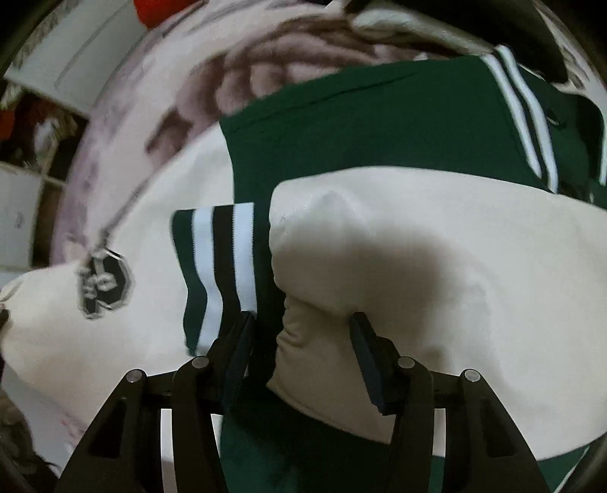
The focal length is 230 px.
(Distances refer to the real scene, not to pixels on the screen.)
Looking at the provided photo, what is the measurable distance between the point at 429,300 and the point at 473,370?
5.0cm

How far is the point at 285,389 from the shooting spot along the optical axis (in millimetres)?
117

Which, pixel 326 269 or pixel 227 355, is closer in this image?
pixel 227 355

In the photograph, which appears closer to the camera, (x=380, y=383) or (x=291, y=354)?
(x=380, y=383)

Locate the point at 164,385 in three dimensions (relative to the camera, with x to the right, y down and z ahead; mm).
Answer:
(-50, 46, 65)

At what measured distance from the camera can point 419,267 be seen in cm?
11.3

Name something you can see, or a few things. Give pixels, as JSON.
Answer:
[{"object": "sleeve badge", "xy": [103, 281]}]

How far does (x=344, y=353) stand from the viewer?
11.3cm

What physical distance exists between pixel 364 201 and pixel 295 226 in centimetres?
4.0

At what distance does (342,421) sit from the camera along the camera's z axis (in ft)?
0.344

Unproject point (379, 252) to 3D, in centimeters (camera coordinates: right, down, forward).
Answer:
(4.0, -0.4, 11.7)

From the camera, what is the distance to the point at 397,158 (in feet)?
0.421

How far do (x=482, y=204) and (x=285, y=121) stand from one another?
0.485 feet

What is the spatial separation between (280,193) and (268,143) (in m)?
0.050

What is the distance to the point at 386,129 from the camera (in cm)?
13.2

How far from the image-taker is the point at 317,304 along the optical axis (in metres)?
0.120

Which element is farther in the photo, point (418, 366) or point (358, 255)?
point (358, 255)

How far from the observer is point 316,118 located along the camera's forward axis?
146 mm
